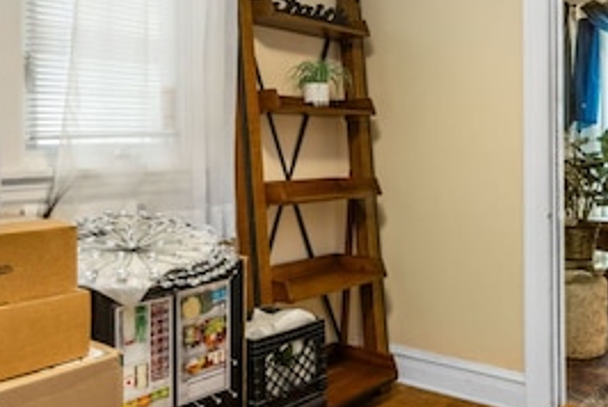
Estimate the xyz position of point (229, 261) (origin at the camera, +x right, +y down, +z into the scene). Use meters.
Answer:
(-0.22, 0.18, 2.16)

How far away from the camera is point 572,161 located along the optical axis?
4229mm

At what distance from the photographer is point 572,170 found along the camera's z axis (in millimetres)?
4183

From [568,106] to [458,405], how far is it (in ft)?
9.38

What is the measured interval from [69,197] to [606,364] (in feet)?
9.09

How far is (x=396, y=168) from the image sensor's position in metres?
3.25

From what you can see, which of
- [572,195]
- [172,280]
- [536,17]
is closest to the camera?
[172,280]

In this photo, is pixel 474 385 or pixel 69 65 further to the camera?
pixel 474 385

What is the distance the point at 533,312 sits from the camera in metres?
2.77

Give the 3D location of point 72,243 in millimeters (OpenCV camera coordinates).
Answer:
(-534, 92, 1687)

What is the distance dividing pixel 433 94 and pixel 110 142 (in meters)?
1.48

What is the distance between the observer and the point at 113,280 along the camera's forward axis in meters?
1.91

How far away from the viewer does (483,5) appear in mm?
2854

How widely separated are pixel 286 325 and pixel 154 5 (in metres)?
1.21

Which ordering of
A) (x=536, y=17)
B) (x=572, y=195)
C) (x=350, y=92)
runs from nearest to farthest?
(x=536, y=17), (x=350, y=92), (x=572, y=195)

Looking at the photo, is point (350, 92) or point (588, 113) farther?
point (588, 113)

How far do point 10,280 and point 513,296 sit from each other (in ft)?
6.68

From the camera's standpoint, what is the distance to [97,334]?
193cm

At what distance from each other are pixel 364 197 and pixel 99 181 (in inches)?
49.6

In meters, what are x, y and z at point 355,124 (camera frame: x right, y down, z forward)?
(0.27, -0.39, 3.22)

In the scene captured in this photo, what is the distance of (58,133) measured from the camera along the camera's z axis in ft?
7.60

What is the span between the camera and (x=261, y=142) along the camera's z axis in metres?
2.88

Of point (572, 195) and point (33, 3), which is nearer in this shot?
point (33, 3)
